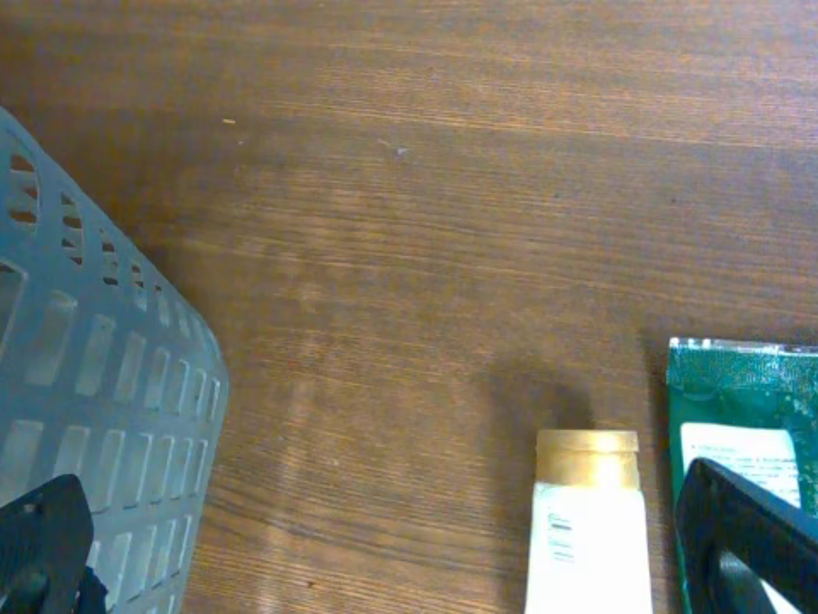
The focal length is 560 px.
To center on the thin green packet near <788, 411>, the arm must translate right.
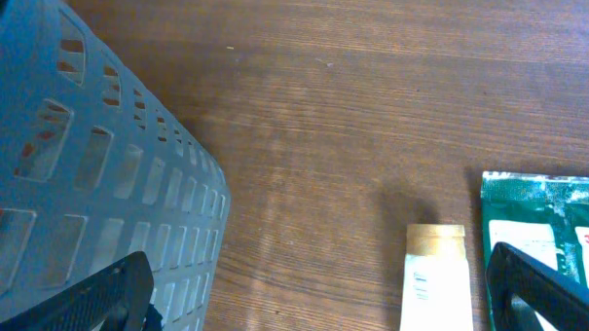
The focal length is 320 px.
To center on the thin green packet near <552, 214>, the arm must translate right.
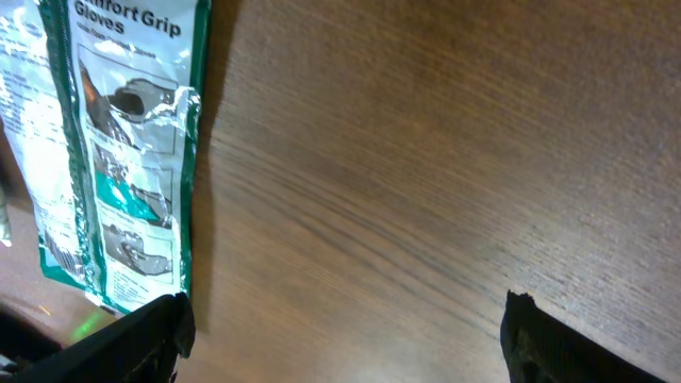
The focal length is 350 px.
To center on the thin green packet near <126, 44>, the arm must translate left.
